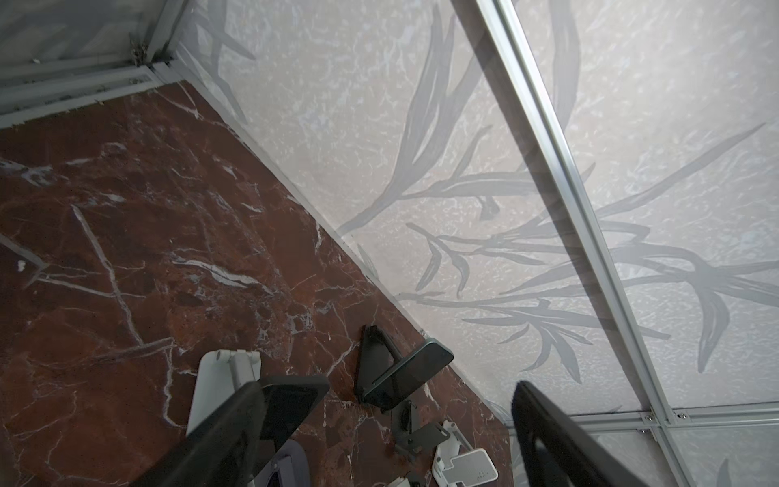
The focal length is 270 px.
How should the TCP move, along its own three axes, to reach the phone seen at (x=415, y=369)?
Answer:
4.5 cm to the right; 26.0 cm down; 22.9 cm forward
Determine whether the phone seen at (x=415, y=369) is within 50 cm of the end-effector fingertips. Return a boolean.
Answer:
True
